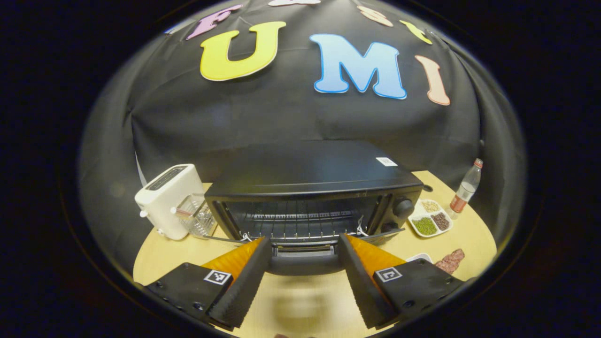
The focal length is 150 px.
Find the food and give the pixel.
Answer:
[450, 261]

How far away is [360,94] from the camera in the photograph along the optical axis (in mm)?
412

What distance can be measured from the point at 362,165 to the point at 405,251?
261 millimetres

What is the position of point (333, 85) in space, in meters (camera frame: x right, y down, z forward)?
(0.105, -0.322, 0.401)

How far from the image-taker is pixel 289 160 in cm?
28.6

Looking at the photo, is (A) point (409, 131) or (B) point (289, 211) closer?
(B) point (289, 211)

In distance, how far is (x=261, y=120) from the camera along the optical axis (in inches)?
18.23

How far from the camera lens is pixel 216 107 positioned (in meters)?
0.423

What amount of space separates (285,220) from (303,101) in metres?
0.407

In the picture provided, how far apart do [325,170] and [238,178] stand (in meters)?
0.142

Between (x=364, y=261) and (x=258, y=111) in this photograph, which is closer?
(x=364, y=261)

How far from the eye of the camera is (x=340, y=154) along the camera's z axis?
0.301 m

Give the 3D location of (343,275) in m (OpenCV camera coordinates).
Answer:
(0.084, 0.230, 0.221)

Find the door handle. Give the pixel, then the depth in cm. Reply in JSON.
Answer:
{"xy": [304, 264], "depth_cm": 12.7}

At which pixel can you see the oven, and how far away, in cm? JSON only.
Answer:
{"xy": [310, 188], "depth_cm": 19.6}

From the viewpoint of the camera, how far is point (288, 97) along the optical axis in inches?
16.68

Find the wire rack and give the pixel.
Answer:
[296, 225]

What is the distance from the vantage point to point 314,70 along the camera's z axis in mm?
376

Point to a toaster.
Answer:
(166, 199)

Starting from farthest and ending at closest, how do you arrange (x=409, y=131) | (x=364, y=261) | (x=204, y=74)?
(x=409, y=131), (x=204, y=74), (x=364, y=261)

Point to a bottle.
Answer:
(466, 188)

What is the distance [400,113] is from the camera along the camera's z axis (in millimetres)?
436

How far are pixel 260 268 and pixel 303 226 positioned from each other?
25.3cm
